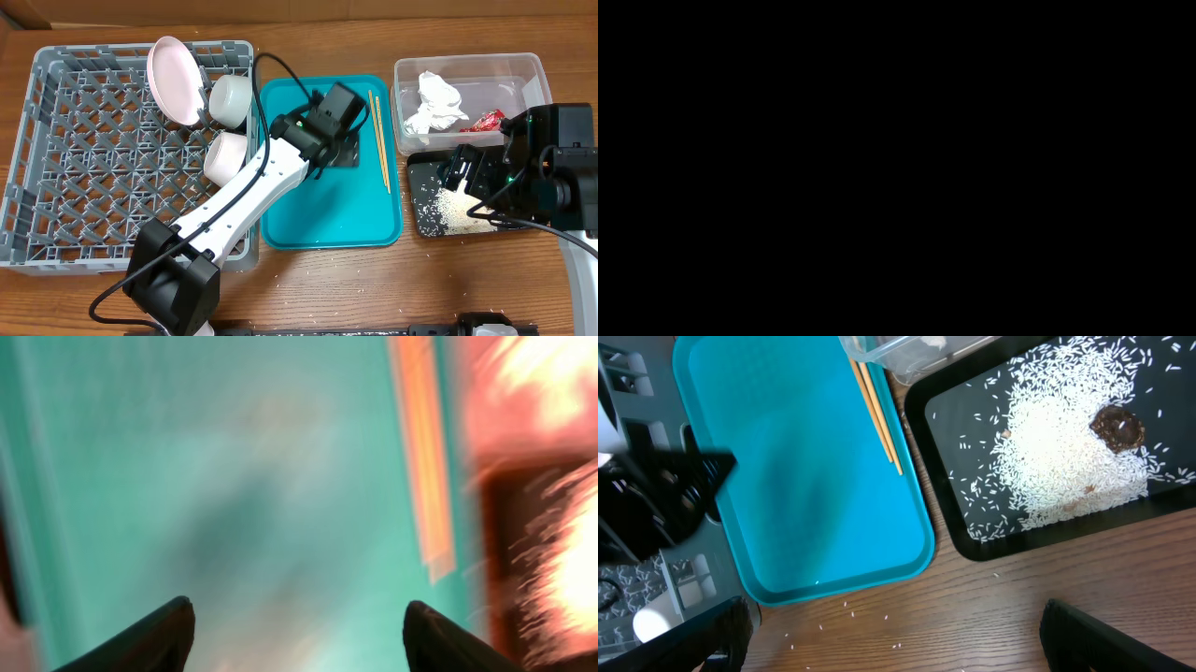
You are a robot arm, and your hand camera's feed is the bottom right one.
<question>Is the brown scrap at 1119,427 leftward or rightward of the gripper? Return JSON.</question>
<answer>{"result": "right"}</answer>
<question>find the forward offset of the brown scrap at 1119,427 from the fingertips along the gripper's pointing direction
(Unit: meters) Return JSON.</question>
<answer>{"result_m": 0.188}</answer>
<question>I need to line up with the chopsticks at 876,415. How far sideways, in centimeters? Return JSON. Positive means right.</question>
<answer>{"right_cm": -2.2}</answer>
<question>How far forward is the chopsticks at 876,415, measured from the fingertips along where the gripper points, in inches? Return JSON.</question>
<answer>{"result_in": 11.0}</answer>
